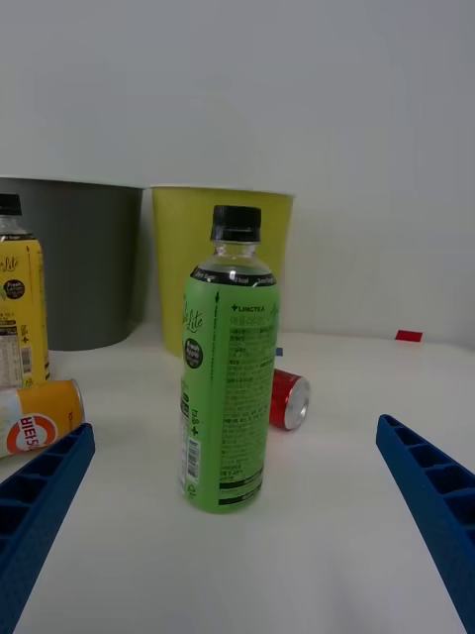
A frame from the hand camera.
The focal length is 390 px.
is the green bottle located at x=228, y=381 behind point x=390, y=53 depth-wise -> Nope
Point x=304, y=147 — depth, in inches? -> Approx. 23.5 inches
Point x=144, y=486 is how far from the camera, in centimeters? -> Approx. 29.2 centimeters
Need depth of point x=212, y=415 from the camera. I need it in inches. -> Approx. 9.7 inches
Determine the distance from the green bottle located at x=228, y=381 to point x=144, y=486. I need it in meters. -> Approx. 0.122 meters
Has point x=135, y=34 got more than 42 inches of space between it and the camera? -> Nope
